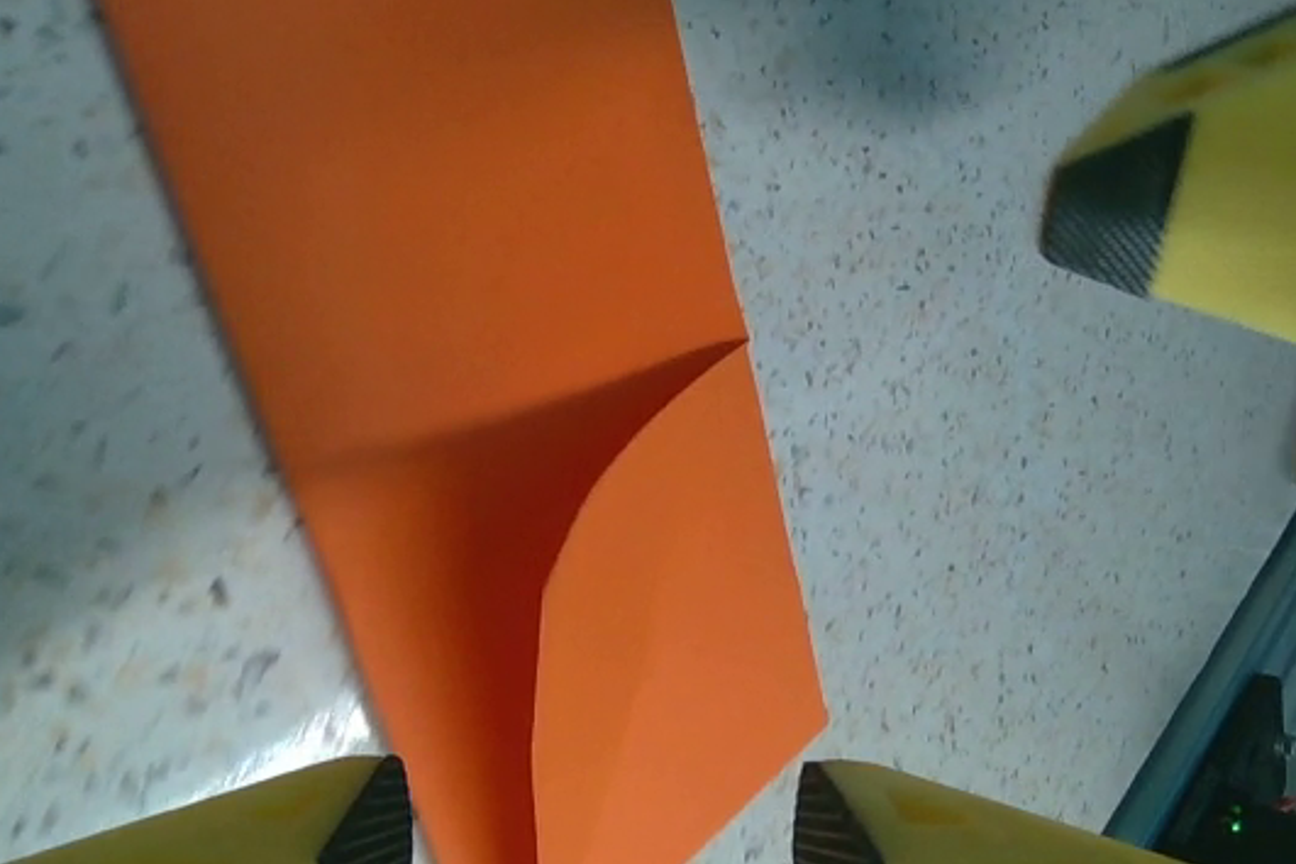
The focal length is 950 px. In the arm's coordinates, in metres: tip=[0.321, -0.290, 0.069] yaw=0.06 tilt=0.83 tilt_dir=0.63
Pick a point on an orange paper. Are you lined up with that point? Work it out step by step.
Orange paper: at (411, 79)
Spot straight below the gripper: (331, 679)
Offset right in the image ≈ 0.012 m
Offset up in the image ≈ 0.086 m
Image right, in the arm's axes = (cos(yaw), sin(yaw)) = (cos(0.06), sin(0.06)) = (0.998, 0.060)
Image up, in the arm's axes = (-sin(yaw), cos(yaw)) = (-0.060, 0.998)
Move = offset right * image right + offset up * image up = 0.012 * (0.998, 0.060) + 0.086 * (-0.060, 0.998) = (0.007, 0.087) m
Target = tip + move = (0.321, -0.290) + (0.007, 0.087) = (0.328, -0.203) m
Distance to move = sqrt(0.007^2 + 0.087^2) = 0.087 m
Lined up (within 0.02 m)? 0.087 >= 0.02, so no
